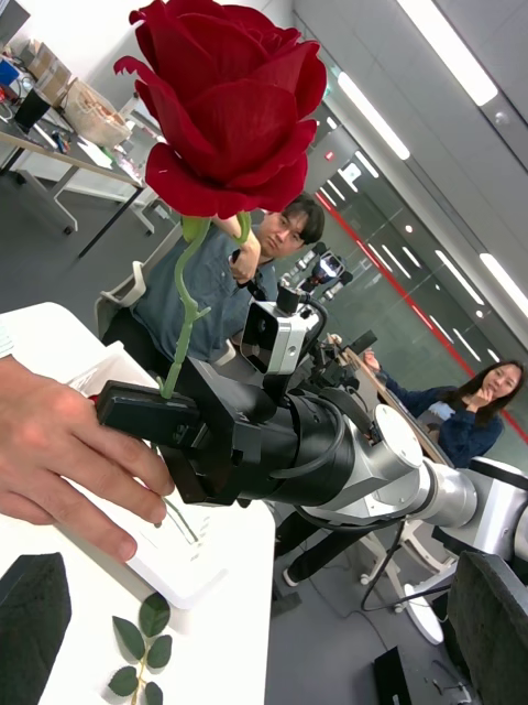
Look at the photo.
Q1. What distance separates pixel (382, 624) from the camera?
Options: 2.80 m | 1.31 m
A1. 2.80 m

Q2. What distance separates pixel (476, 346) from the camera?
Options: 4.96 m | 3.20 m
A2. 4.96 m

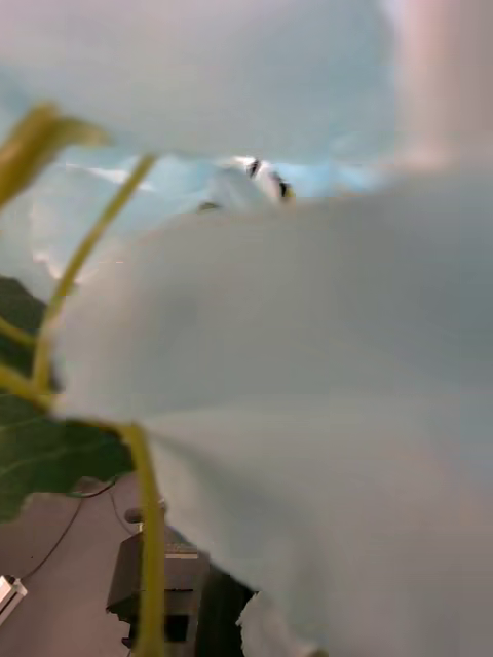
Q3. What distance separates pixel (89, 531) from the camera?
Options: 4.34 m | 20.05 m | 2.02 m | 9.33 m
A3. 2.02 m

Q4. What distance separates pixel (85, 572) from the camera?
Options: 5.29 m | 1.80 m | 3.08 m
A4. 1.80 m

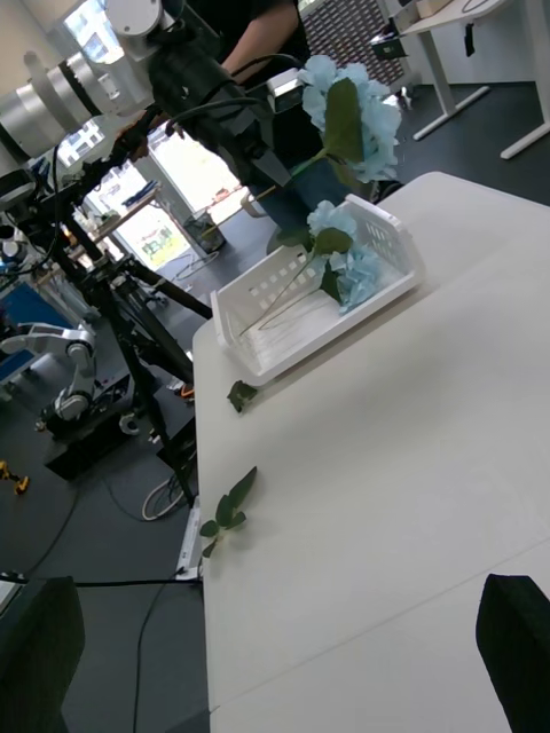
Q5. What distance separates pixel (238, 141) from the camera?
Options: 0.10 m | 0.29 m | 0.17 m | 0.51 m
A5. 0.51 m

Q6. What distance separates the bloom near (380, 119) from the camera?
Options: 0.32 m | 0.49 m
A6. 0.49 m

